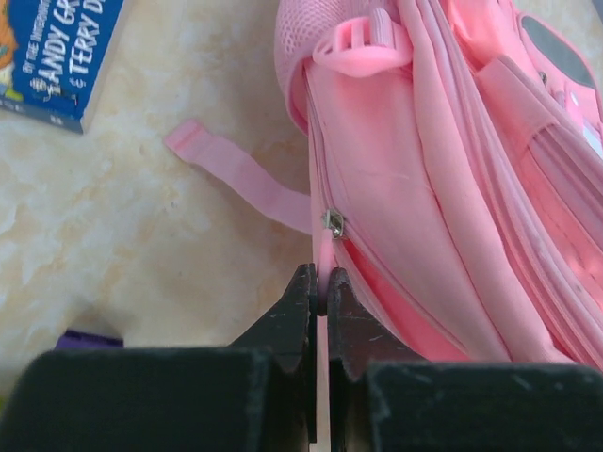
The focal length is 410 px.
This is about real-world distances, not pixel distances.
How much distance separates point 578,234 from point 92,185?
0.254 m

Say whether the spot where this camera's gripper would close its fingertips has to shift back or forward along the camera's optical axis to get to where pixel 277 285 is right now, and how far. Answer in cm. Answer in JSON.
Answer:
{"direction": "forward", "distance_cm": 14.3}

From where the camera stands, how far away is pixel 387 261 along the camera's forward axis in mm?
148

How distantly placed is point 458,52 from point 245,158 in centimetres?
16.6

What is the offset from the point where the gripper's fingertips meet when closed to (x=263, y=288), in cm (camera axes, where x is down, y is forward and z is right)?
(2.4, 13.8, -3.4)

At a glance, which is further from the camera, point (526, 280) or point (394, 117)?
point (394, 117)

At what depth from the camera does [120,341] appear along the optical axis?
0.811 ft

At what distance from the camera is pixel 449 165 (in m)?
0.143

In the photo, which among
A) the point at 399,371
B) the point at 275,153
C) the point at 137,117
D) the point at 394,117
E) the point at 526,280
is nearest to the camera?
the point at 399,371

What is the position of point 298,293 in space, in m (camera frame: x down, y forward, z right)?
(0.019, 0.114, -0.001)

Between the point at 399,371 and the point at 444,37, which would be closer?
the point at 399,371

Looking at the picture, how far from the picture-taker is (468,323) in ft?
0.439

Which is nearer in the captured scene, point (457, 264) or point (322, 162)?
point (457, 264)

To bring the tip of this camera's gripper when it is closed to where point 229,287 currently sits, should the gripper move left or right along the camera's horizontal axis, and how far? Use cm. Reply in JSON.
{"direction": "left", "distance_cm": 5.6}

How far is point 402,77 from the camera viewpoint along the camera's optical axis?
16.4cm

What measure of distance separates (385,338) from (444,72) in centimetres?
12.2

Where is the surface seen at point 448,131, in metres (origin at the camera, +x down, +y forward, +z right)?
(-0.035, 0.148, 0.055)

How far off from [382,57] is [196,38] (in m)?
0.176

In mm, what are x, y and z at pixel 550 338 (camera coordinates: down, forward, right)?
(36, 126, 80)

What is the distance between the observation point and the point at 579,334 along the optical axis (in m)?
0.122

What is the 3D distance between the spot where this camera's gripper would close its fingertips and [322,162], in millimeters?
48

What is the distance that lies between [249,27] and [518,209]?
0.808ft

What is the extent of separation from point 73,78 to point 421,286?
0.216 m

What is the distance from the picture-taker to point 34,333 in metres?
0.232

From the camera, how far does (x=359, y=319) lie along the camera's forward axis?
9.4 cm

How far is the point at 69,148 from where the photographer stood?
9.78 inches

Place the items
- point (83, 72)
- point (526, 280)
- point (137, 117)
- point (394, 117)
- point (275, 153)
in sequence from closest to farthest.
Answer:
point (526, 280)
point (394, 117)
point (83, 72)
point (137, 117)
point (275, 153)
